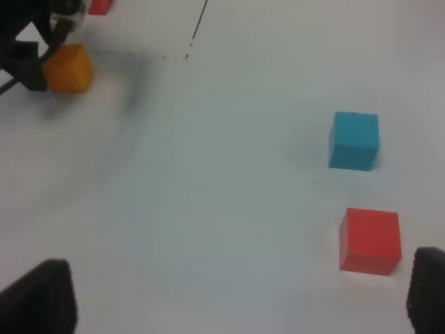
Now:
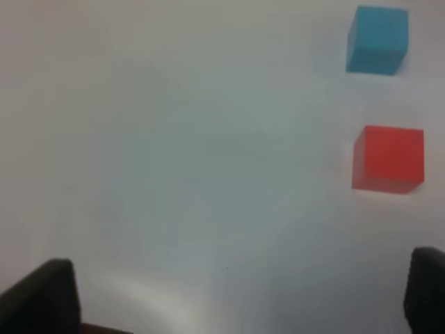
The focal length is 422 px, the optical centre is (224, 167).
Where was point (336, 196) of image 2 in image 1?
[324, 275]
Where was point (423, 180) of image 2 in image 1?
[400, 258]
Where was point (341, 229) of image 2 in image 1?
[329, 307]
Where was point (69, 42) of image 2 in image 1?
[86, 136]
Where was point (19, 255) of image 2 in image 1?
hidden
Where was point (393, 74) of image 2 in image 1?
[369, 170]
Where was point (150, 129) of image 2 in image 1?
[152, 209]
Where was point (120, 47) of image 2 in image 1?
[131, 141]
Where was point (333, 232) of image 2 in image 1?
[322, 310]
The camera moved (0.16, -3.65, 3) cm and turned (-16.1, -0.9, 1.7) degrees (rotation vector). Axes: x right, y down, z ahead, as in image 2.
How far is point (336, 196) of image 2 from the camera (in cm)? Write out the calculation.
Match in image 1: (324, 275)
Lens distortion: small
Corrected for the turn = (324, 275) rotated by (16.1, 0.9, -1.7) degrees = (329, 151)
Parallax in y = 151 - 196 = -45 px
Pixels from centre = 151 - 167 = -16 px
Depth = (focal length · move down - pixels from centre · move ahead) / parallax = (422 · (-3.65) - (-16) · 3) / (-45) = (-1540.3 - (-48)) / (-45) = -1492.3 / (-45) = 33.2 cm
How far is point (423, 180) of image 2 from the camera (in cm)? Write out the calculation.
Match in image 1: (400, 258)
Lens distortion: small
Corrected for the turn = (400, 258) rotated by (16.1, 0.9, -1.7) degrees = (405, 133)
Parallax in y = 133 - 180 = -47 px
Pixels from centre = 133 - 167 = -34 px
Depth = (focal length · move down - pixels from centre · move ahead) / parallax = (422 · (-3.65) - (-34) · 3) / (-47) = (-1540.3 - (-102)) / (-47) = -1438.3 / (-47) = 30.6 cm
